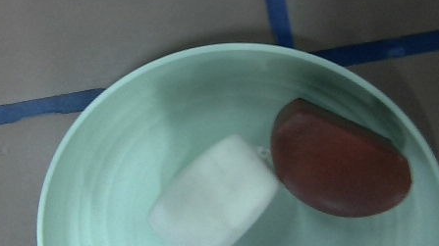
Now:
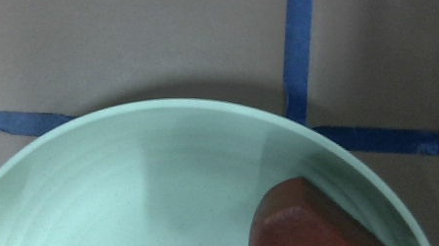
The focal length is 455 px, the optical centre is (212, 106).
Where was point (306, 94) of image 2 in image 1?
[290, 30]
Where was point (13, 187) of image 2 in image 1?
[77, 151]
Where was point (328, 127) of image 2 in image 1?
[313, 52]
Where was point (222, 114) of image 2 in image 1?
[228, 55]
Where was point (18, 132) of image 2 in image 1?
[69, 111]
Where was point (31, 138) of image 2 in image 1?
[80, 114]
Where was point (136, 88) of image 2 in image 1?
[154, 55]
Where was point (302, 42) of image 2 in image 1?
out of view
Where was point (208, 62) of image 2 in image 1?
[208, 21]
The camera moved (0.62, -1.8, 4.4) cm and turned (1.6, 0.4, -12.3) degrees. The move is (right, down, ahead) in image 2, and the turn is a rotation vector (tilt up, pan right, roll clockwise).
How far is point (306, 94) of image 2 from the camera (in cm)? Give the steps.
Match in image 1: (290, 30)
Lens distortion: small
With the camera's turn undone = (290, 30) rotated by (-1.6, -0.4, 12.3) degrees = (299, 61)
Shift in y = 61 - 94 = -33 px
Pixels from centre = 61 - 106 = -45 px
Depth = (focal length · move down - pixels from centre · move ahead) / shift = (455 · (-1.8) - (-45) · 4.4) / (-33) = (-819 - (-198)) / (-33) = -621 / (-33) = 18.8 cm
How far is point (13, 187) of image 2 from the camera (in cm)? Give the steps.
Match in image 1: (77, 151)
Lens distortion: small
With the camera's turn undone = (77, 151) rotated by (-1.6, -0.4, 12.3) degrees = (65, 134)
Shift in y = 134 - 187 = -53 px
Pixels from centre = 134 - 106 = 28 px
Depth = (focal length · move down - pixels from centre · move ahead) / shift = (455 · (-1.8) - 28 · 4.4) / (-53) = (-819 - 123.2) / (-53) = -942.2 / (-53) = 17.8 cm
